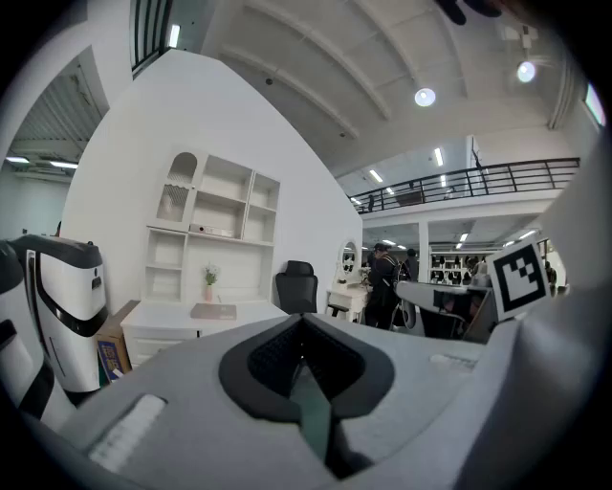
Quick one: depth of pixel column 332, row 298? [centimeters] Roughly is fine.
200 centimeters
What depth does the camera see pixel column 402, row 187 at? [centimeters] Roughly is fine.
408 centimeters
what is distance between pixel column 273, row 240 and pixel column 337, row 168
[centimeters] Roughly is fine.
579 centimeters
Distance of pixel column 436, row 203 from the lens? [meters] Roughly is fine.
2.90 meters
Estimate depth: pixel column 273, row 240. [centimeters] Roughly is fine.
128 centimeters
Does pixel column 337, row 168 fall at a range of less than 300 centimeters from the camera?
No
